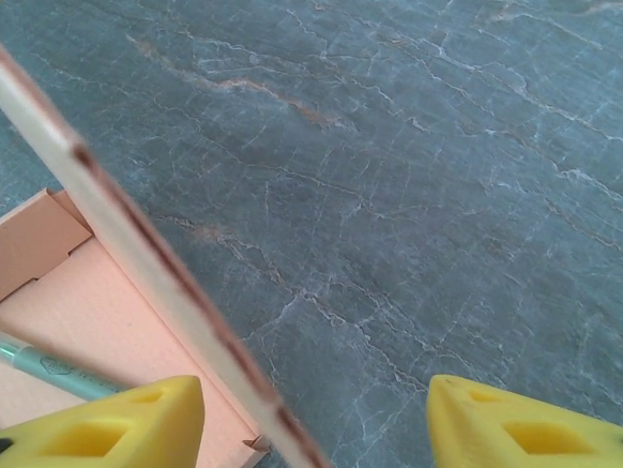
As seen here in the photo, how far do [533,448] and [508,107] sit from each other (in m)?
0.237

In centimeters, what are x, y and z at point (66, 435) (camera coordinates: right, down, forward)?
(-4.1, 3.3, 6.9)

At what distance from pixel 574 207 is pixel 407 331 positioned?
11.8cm

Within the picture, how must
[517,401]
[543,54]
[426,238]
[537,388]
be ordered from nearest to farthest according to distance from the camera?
[517,401] < [537,388] < [426,238] < [543,54]

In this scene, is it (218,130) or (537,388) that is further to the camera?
(218,130)

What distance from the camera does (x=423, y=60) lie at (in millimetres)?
283

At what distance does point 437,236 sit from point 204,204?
13.0 centimetres

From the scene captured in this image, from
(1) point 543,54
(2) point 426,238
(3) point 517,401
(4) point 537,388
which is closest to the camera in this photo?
(3) point 517,401

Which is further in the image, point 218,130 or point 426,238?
point 218,130

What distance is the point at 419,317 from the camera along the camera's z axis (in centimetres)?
20.2

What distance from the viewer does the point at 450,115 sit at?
0.260 meters

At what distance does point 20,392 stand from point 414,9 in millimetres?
340

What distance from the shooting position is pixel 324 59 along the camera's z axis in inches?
11.35

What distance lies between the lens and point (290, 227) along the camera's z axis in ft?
0.749

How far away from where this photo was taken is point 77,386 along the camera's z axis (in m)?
0.183

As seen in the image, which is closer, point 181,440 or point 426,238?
point 181,440

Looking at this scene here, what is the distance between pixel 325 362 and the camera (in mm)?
194

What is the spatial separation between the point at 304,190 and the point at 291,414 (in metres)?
0.119

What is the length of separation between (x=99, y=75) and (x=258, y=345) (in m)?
0.225

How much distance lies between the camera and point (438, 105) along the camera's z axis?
0.866ft

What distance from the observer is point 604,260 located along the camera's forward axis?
0.211m

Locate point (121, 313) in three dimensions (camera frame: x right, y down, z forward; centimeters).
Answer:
(-9.5, 4.0, 20.8)

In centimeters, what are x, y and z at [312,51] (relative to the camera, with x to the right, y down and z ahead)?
(0.0, -12.7, 29.2)
